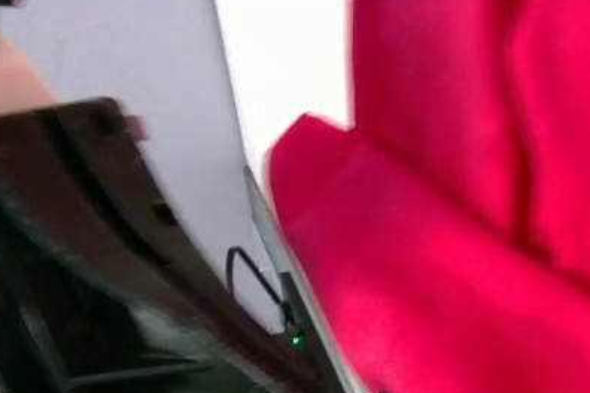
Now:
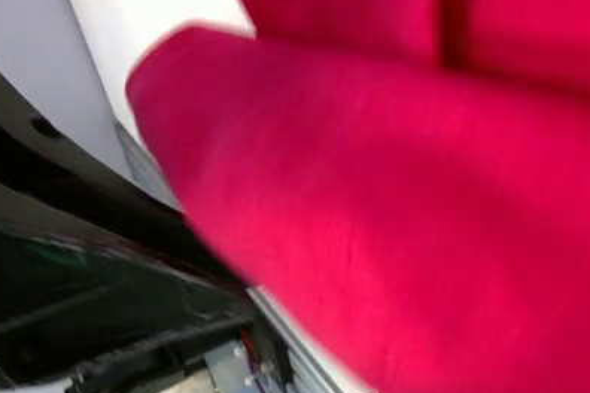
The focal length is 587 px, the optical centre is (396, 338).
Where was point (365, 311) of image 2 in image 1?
out of view
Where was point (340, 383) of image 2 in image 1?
out of view
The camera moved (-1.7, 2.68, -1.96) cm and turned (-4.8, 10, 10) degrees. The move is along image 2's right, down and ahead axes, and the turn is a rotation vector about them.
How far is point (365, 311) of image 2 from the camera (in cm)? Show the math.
Match in image 1: out of view, so can't triangulate
Depth by eye ~ 12.5 cm
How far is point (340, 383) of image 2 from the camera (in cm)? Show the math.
Match in image 1: out of view, so can't triangulate
Depth by eye ~ 38.8 cm
